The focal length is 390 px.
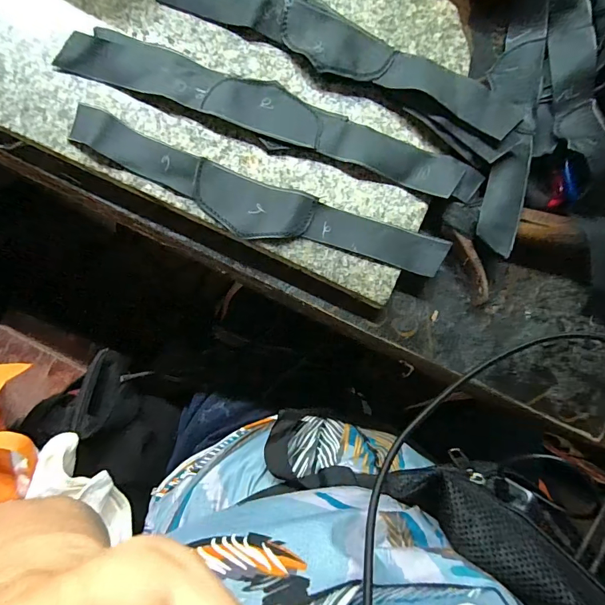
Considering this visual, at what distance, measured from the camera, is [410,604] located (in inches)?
8.35

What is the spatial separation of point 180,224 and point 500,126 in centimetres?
25.0

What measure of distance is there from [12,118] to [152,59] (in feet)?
0.363

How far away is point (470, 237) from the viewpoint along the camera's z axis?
292 millimetres

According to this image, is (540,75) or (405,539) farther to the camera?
(540,75)

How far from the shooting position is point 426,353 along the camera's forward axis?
303 mm

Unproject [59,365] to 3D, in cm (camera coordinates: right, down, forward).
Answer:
(-30.8, 7.9, 49.6)

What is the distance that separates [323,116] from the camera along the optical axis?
0.296 meters

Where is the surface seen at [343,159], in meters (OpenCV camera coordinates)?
(0.031, -0.108, 0.296)

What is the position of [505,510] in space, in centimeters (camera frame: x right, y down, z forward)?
(14.7, 15.1, 28.4)

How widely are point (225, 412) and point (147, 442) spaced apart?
0.294ft

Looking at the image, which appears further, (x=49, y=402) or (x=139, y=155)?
(x=49, y=402)

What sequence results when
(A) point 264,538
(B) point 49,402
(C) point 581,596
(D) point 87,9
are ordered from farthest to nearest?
(B) point 49,402 > (D) point 87,9 > (C) point 581,596 > (A) point 264,538

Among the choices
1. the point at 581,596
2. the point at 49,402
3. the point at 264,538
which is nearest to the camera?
the point at 264,538

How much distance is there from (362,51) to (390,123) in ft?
0.185

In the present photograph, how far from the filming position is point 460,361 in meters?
0.304

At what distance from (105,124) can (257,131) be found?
0.359 feet

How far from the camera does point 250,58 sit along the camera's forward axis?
306 mm

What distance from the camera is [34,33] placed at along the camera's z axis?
0.298m

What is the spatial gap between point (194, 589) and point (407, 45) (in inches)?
14.71

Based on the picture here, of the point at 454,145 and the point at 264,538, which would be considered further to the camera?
the point at 454,145

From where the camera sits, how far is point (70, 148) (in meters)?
0.287

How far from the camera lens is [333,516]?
251mm
